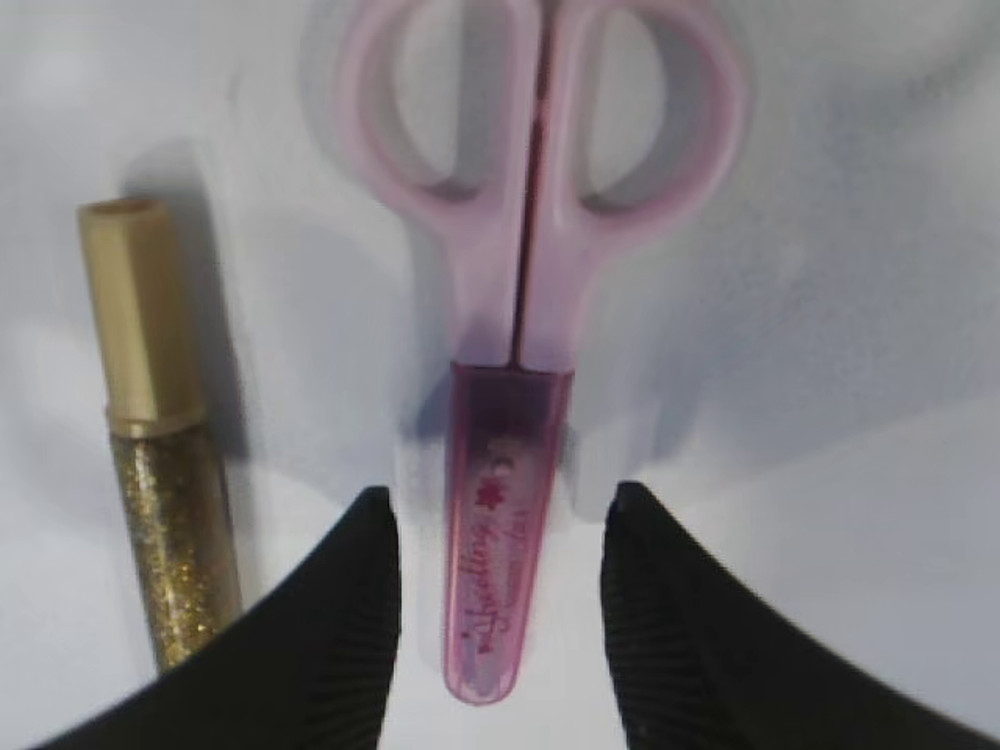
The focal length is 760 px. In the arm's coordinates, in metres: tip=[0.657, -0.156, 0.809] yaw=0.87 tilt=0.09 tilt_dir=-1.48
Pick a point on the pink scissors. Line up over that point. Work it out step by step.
Pink scissors: at (522, 377)
Where the gripper would land: (496, 501)
Gap right in the picture ~ 0.004 m
Gap up in the picture ~ 0.022 m
Picture right, in the arm's axes = (cos(yaw), sin(yaw)) = (cos(0.87), sin(0.87)) = (0.645, 0.764)
Picture up, in the arm's axes = (-sin(yaw), cos(yaw)) = (-0.764, 0.645)
Move = gap right * picture right + gap up * picture up = 0.004 * (0.645, 0.764) + 0.022 * (-0.764, 0.645) = (-0.014, 0.017) m
New position = tip + move = (0.657, -0.156) + (-0.014, 0.017) = (0.643, -0.139) m
Length of the move = sqrt((-0.014)**2 + 0.017**2) = 0.022 m
Already lined up (within 0.02 m)? 0.022 >= 0.02, so no
